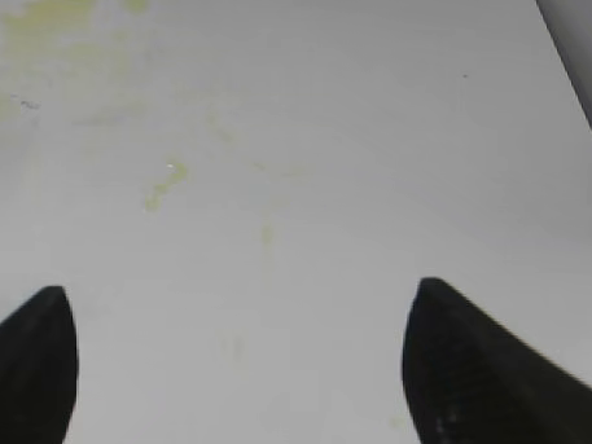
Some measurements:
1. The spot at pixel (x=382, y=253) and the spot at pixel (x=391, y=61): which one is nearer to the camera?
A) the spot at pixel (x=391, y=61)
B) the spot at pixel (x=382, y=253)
B
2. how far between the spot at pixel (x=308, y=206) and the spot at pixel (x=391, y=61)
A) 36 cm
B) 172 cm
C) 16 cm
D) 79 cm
C
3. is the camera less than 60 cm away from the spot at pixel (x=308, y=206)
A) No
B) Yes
B
